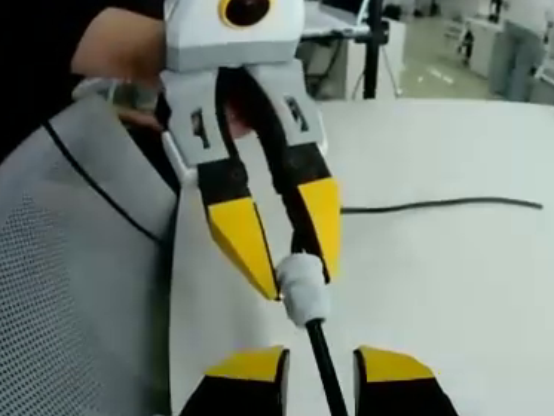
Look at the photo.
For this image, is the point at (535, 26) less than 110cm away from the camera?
no

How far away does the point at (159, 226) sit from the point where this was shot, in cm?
The camera is 33.7cm from the point at (159, 226).

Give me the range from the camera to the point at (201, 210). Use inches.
The camera is 14.2in from the point at (201, 210).

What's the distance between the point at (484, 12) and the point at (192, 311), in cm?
Around 582.7cm, point to point.

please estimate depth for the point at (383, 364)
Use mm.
Close to 87mm.

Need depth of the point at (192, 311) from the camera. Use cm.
Estimated at 25.8cm.

